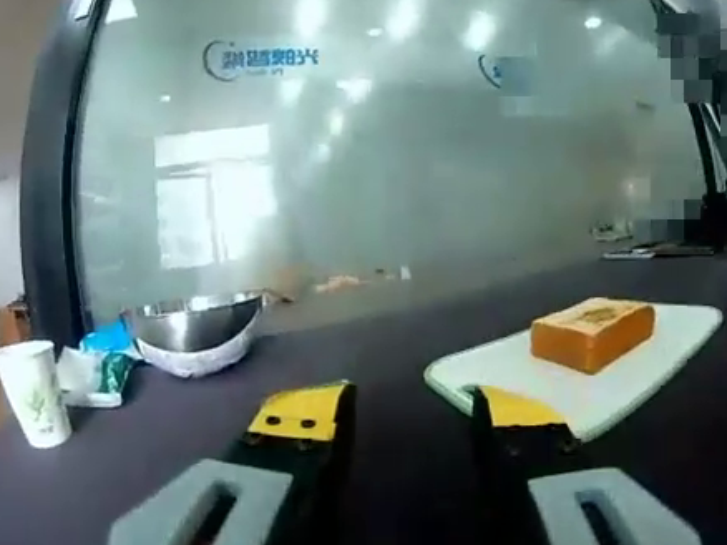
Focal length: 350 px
Is it the spot at (502, 304) or the spot at (389, 404) that's farther from the camera? Format: JSON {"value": "spot at (502, 304)"}
Guess how far the spot at (624, 85) is from the lens. Measure in mm. Format: JSON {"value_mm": 915}
How far from the camera would you say the spot at (309, 15) is? Measure in mm. Format: JSON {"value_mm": 617}
camera to the spot at (175, 221) distance pls
Measure in mm. Format: JSON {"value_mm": 575}
Quick one: depth of the spot at (565, 7)? Measure in mm. Format: JSON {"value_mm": 830}
